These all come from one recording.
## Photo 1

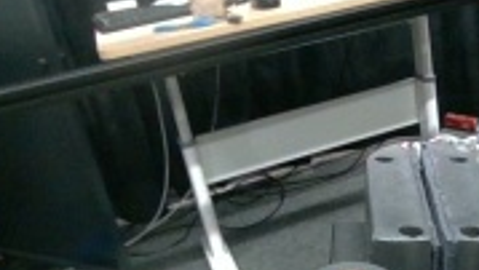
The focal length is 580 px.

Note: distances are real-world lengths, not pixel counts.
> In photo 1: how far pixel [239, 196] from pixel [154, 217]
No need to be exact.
Around 0.3 meters.
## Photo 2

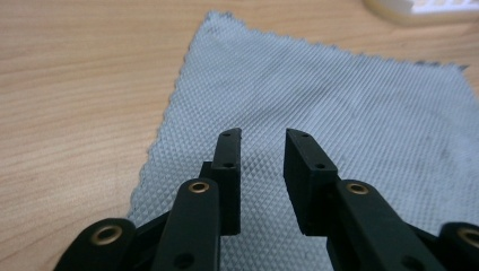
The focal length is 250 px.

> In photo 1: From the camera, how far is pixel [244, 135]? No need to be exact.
Approximately 1.6 meters.
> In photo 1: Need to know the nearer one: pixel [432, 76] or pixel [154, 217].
It's pixel [432, 76].
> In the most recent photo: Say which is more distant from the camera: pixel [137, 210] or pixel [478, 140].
Pixel [478, 140] sits farther back.
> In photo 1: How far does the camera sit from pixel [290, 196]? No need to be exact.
Around 2.0 meters.
